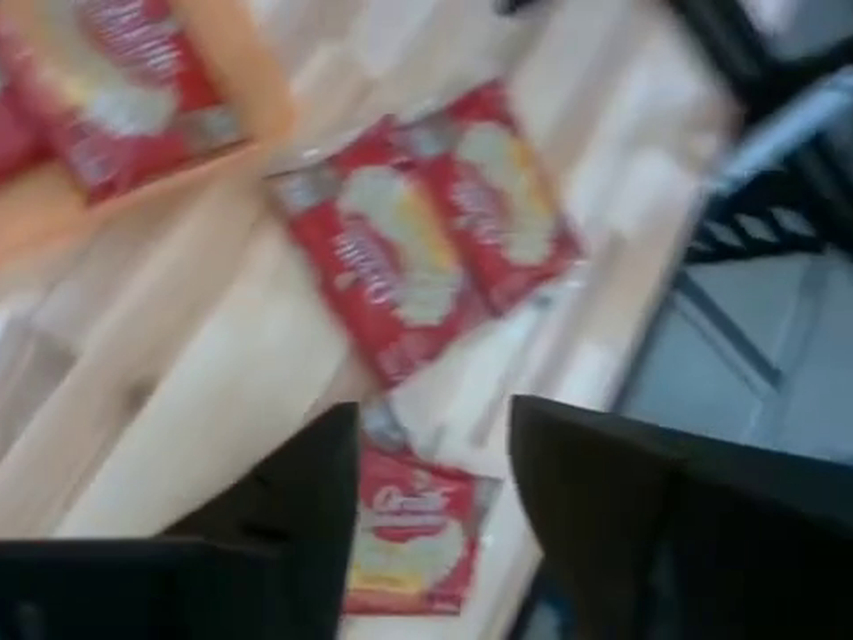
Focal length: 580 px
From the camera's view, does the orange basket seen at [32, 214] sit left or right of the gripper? left
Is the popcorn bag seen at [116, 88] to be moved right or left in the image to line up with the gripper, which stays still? right
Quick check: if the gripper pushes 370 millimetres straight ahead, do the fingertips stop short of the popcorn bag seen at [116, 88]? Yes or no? no
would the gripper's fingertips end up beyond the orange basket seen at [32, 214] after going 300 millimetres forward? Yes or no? yes
